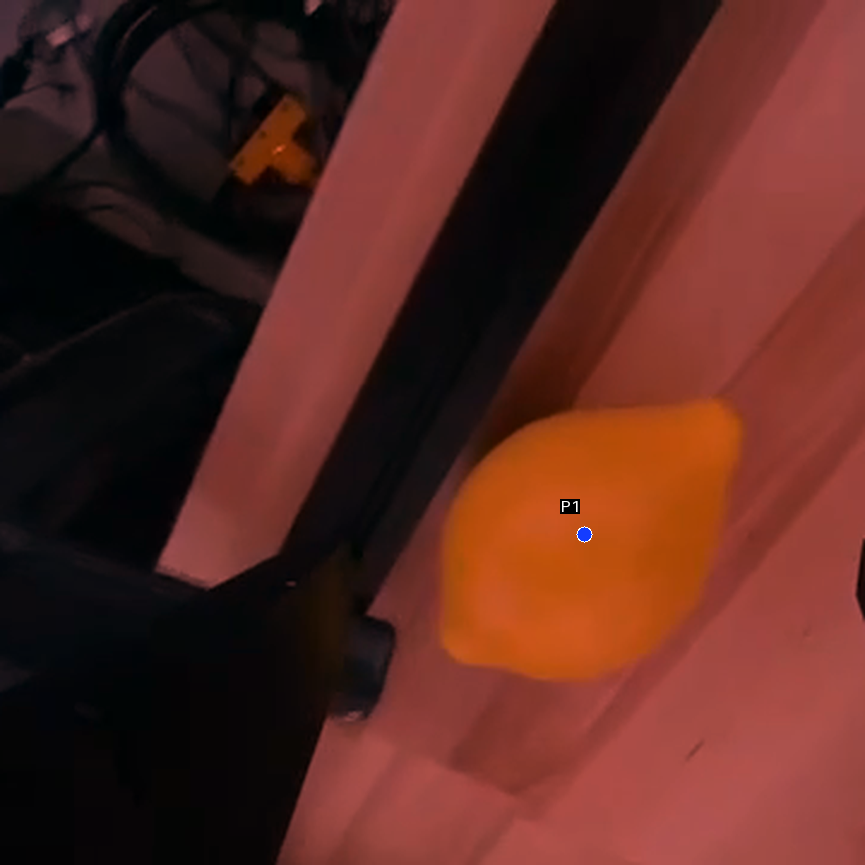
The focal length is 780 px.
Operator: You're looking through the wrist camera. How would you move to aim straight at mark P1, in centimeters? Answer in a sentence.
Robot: The gripper is lined up with mark P1 once it moves 0.4cm to the left and 0.2cm up.
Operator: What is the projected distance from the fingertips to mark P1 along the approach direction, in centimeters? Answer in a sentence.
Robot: The forward distance from the fingertips along the tool axis to mark P1 is 1.0cm.
